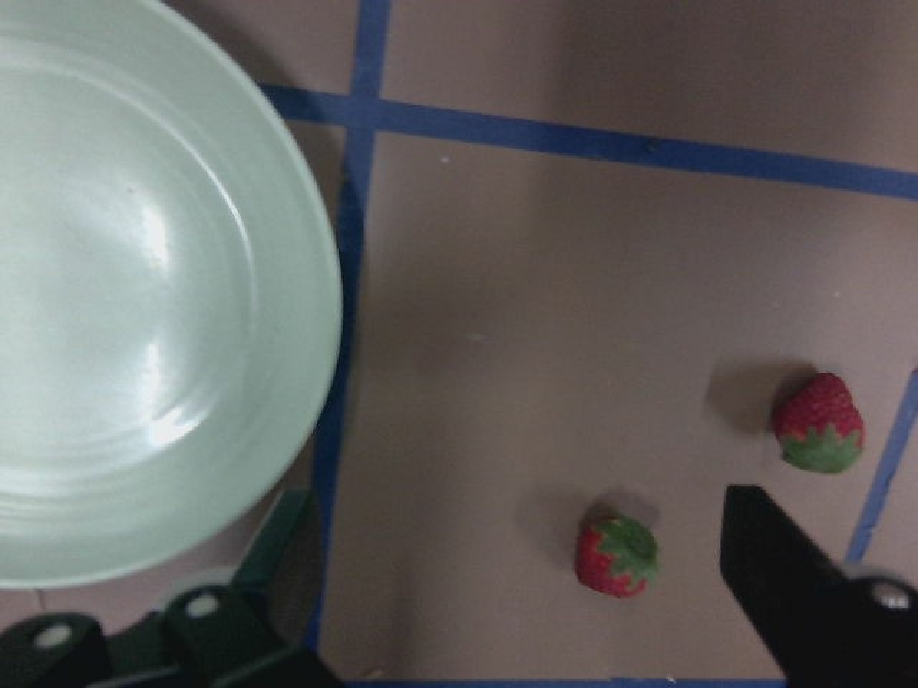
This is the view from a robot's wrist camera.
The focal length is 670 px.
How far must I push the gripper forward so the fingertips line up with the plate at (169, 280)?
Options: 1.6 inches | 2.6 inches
2.6 inches
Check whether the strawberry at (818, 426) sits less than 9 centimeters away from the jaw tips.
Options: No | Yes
No
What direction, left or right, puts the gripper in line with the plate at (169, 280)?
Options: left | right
left
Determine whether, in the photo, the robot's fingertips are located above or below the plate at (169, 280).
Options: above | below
below
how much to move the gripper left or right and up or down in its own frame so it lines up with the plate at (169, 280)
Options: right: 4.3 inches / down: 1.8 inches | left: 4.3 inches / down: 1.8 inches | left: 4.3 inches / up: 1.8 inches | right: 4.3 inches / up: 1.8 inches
left: 4.3 inches / up: 1.8 inches
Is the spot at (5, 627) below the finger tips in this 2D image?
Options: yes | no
yes
